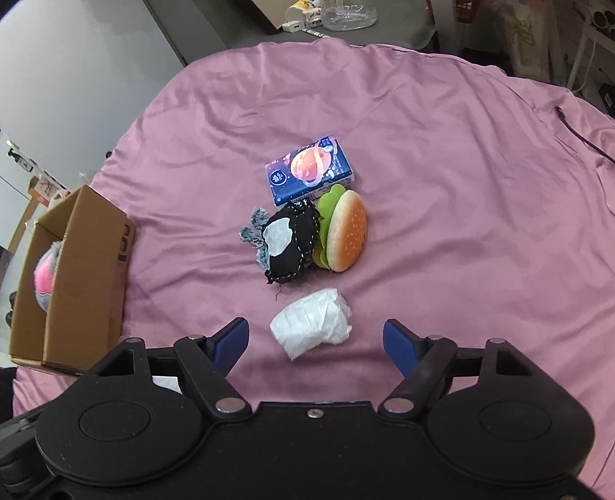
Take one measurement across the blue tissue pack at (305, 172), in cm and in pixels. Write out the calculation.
Real size ≈ 7.2 cm
Edge pixels: (270, 187), (346, 157)
Apparent size = sqrt((346 - 270)^2 + (187 - 157)^2) = 82 px
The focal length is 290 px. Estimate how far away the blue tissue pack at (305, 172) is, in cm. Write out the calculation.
Depth = focal length * real size / apparent size = 290 * 7.2 / 82 = 25.5 cm
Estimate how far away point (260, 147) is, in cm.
30.3
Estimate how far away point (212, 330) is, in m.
0.22
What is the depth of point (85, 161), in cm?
102.4
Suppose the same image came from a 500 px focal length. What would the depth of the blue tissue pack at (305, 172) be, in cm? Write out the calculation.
Depth = focal length * real size / apparent size = 500 * 7.2 / 82 = 43.9 cm
